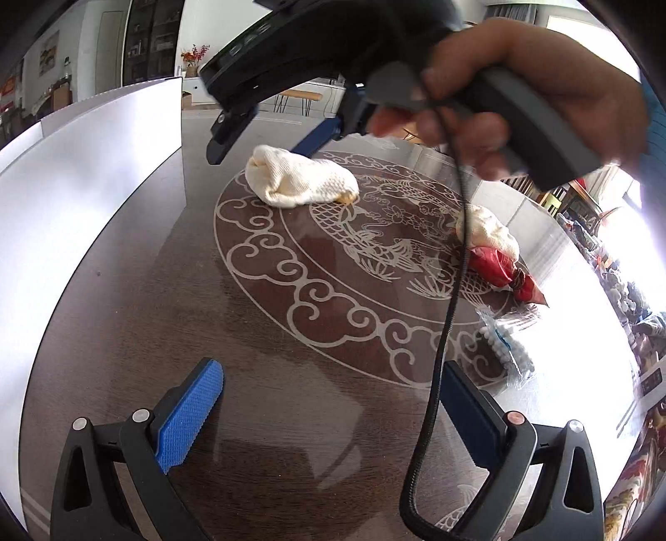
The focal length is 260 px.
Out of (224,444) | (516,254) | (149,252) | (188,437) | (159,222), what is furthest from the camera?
(516,254)

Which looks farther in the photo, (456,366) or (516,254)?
(516,254)

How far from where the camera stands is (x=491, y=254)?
0.649ft

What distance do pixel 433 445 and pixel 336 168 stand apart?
0.219 metres

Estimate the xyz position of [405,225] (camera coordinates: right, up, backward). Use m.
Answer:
(0.077, 0.062, -0.236)

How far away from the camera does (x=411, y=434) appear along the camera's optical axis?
0.373 ft

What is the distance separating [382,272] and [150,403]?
171 mm

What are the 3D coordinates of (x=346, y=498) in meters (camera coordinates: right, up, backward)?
(0.009, -0.096, -0.088)

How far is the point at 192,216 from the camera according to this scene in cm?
18.1

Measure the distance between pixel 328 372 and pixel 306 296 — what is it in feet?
0.164

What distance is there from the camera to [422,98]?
0.083 meters

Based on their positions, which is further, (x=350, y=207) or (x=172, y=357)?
(x=350, y=207)

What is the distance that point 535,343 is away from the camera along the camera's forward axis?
138 mm

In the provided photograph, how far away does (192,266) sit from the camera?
0.496 ft

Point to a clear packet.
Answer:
[508,346]

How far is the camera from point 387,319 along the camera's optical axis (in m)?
0.159

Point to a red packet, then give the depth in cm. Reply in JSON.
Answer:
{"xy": [504, 271], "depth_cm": 19.2}

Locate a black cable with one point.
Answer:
[450,312]

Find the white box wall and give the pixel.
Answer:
(83, 187)

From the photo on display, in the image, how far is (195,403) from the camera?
83 millimetres

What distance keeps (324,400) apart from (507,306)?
0.194 metres
